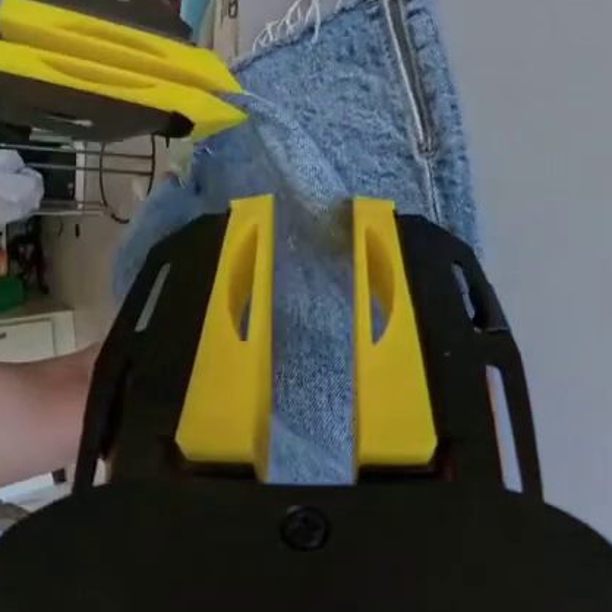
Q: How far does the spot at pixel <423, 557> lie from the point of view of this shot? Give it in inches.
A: 1.9 in
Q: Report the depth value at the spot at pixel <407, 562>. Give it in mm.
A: 49 mm
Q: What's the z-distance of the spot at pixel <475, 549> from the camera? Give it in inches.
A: 1.9 in
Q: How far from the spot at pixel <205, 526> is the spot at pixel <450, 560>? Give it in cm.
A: 3.2 cm
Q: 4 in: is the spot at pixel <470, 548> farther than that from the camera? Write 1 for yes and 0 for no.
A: 0
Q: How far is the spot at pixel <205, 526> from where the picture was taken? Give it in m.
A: 0.052 m
